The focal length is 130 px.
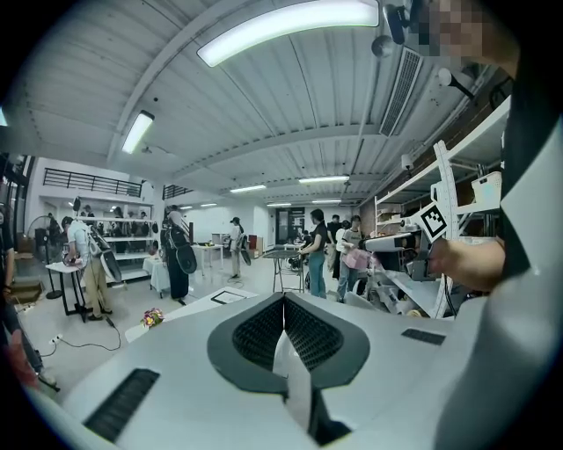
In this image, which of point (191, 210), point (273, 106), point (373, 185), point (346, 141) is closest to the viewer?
point (273, 106)

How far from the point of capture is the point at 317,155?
8.824 feet

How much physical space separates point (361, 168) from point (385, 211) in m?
1.630

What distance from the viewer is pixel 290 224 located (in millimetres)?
5014

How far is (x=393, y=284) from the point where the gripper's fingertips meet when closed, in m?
2.370

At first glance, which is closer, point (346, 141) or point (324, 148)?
point (346, 141)

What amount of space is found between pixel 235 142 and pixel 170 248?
2.220 m

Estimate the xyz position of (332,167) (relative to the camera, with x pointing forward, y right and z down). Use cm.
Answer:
(320.9, 133.8, -158.6)

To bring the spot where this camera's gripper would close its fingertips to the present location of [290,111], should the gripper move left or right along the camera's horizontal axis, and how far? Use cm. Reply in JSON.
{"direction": "right", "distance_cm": 12.3}

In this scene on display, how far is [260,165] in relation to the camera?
3233mm

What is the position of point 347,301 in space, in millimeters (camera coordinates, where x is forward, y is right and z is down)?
(1042, 595, 671)

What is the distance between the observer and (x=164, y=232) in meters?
1.758

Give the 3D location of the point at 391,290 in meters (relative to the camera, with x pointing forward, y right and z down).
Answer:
(1.457, 1.568, 0.901)

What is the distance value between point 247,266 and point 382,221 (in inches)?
155.50

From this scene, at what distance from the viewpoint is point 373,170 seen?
3128 millimetres

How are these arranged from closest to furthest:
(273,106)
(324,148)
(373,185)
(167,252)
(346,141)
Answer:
(273,106) < (167,252) < (346,141) < (324,148) < (373,185)

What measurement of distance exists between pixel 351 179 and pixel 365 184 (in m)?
0.917

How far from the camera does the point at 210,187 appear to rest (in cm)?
466.6

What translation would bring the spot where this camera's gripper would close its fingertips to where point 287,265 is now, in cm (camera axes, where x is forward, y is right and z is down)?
(419.0, 18.4, 123.4)

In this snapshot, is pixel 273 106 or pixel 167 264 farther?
pixel 167 264

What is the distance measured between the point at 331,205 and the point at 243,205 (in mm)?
3308

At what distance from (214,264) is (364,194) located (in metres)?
6.087

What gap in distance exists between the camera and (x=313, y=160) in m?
2.936

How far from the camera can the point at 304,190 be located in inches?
182.93

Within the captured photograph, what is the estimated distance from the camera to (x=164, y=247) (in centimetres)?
177.3

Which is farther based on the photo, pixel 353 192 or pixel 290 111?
pixel 353 192

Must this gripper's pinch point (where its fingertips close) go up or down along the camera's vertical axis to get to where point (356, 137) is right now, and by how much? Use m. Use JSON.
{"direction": "up", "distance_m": 1.471}
